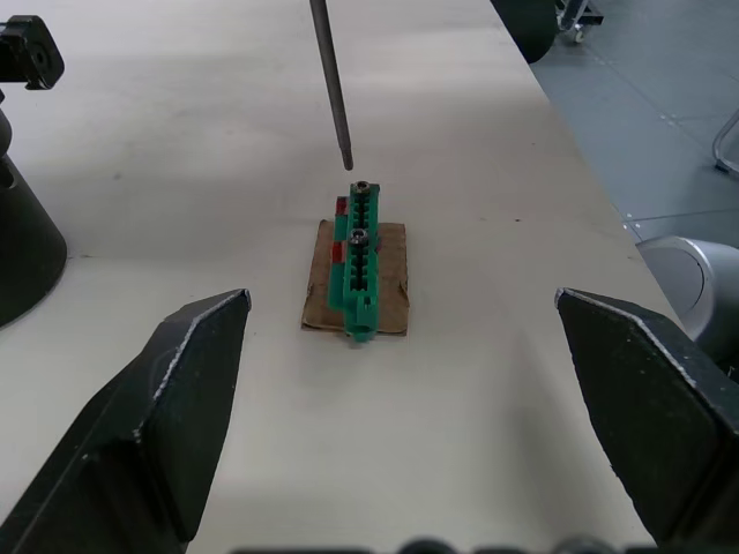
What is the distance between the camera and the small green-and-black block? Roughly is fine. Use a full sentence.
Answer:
Seen from the camera, the small green-and-black block lies at a depth of 117mm.
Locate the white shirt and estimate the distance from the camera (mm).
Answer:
I can't answer that: there isn't a white shirt in the photo.
